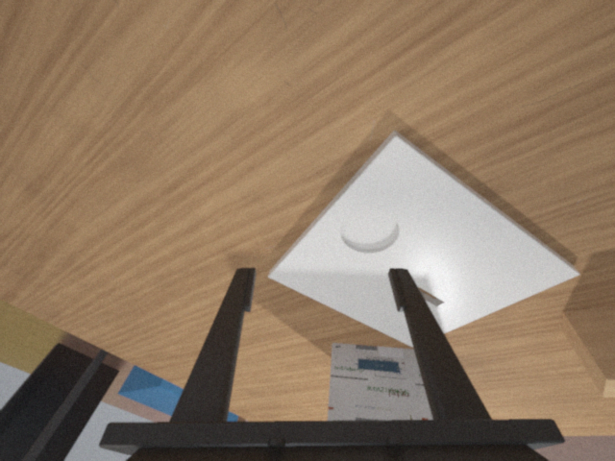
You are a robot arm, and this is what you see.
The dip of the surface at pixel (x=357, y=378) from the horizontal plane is 90 deg.
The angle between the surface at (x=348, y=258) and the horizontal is 0 deg.
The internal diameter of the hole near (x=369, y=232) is 1.7 inches.
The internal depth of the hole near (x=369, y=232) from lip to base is 0.2 inches.
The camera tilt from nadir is 42 deg.
